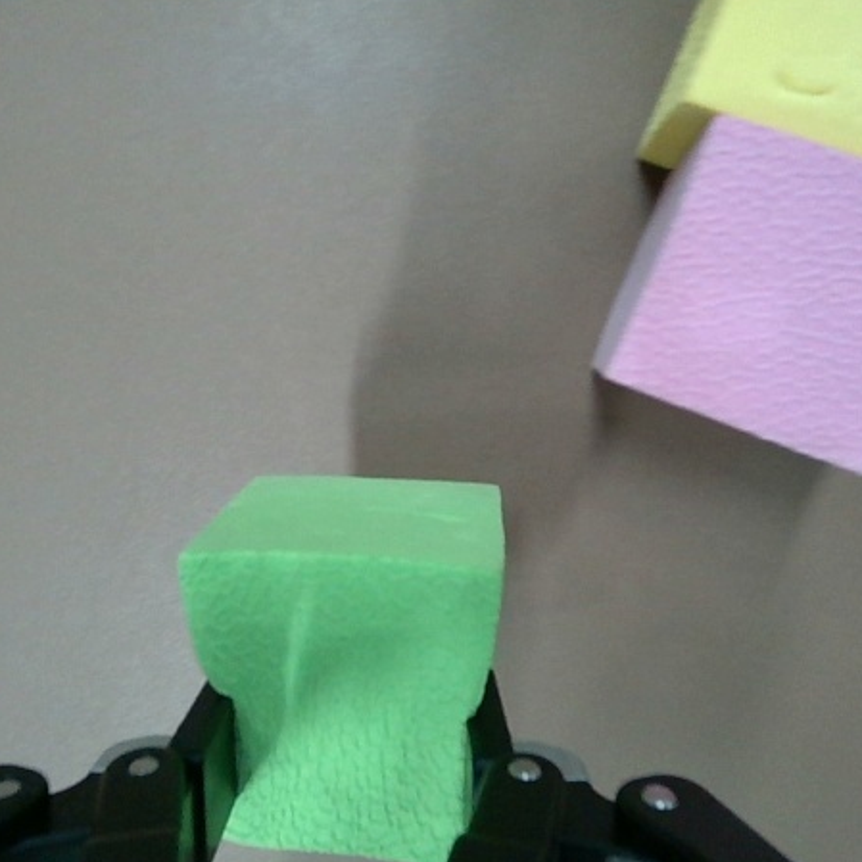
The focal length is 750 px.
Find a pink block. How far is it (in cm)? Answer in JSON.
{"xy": [801, 275], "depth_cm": 15.7}
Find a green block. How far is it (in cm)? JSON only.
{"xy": [344, 594], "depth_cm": 13.3}
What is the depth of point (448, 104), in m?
0.213
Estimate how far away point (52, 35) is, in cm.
21.8
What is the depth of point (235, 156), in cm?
22.0
